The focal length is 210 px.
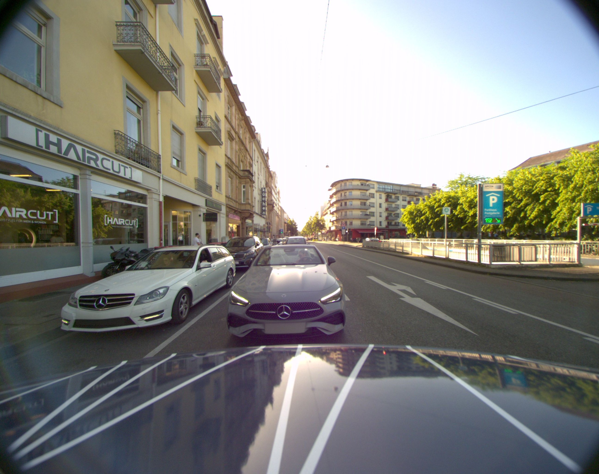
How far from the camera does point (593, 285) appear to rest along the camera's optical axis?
7.00 m

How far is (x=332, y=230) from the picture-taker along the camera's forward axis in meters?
76.1

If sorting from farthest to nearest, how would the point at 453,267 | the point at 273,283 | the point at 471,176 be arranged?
the point at 471,176, the point at 453,267, the point at 273,283

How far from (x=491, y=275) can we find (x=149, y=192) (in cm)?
1501

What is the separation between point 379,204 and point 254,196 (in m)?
45.3

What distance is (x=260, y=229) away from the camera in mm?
33613

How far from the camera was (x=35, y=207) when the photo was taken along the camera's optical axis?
9.51 m

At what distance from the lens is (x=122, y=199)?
11.1 metres

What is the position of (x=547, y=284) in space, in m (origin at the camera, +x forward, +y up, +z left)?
(7.22, -1.56, -8.49)

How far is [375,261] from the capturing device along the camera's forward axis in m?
13.7

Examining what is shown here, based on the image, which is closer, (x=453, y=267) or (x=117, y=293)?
(x=117, y=293)

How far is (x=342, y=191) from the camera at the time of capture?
62309 mm

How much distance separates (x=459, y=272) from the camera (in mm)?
10150

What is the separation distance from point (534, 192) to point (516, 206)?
6.51ft

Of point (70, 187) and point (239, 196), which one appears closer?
point (70, 187)

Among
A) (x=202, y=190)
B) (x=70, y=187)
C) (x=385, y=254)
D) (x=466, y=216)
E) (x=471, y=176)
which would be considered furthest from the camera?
(x=471, y=176)

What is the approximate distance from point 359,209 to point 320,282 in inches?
2390

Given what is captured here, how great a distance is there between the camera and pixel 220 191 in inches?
714

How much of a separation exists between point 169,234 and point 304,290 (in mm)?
13191

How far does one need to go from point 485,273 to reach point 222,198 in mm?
18051

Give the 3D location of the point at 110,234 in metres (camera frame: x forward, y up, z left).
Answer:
(11.14, 0.24, 10.10)

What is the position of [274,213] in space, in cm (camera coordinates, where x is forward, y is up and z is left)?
(5729, 703, 712)
